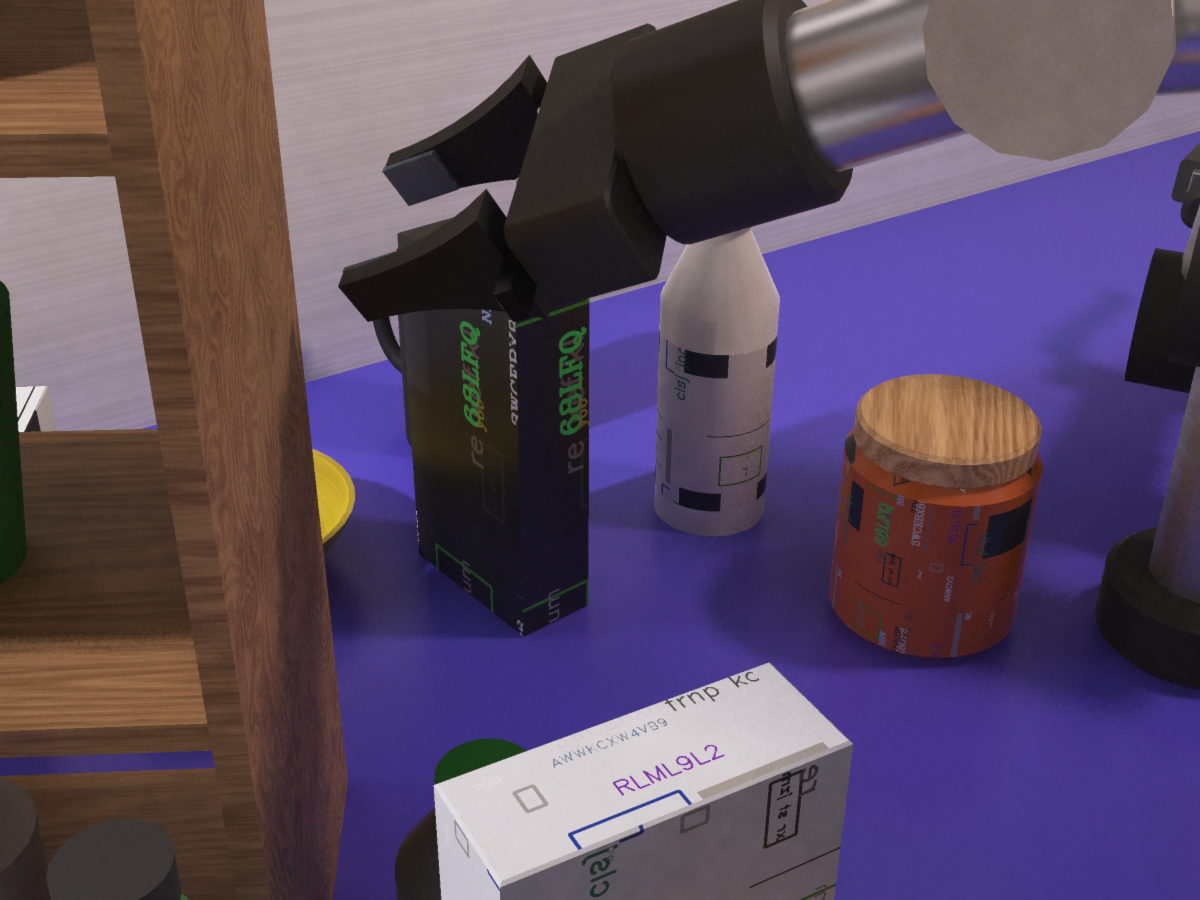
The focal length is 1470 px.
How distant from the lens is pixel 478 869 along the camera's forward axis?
32.1 cm

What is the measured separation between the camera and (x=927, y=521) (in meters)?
0.618

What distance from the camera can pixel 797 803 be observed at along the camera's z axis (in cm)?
34.9

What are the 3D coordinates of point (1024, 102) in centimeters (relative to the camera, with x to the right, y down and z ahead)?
(10.7, -8.7, 37.0)

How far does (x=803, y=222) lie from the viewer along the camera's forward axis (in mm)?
1070

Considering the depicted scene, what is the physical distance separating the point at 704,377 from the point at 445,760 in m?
0.311

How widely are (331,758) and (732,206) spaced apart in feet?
0.857

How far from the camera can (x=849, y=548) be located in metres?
0.655

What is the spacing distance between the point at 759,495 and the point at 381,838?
0.906 ft

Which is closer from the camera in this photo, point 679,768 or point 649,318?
point 679,768

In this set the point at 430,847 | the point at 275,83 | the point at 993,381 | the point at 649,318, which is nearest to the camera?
the point at 430,847

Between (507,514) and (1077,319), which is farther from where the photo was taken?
(1077,319)

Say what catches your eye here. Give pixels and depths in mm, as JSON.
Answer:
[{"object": "bottle", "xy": [715, 386], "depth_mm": 700}, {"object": "box", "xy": [502, 453], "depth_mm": 632}]

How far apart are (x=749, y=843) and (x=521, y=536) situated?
310 millimetres

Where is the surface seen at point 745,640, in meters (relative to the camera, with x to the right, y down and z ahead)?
(0.066, 0.087, 0.671)

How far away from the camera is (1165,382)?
69.4 cm

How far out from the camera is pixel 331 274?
0.864 metres

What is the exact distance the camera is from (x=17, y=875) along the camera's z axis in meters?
0.503
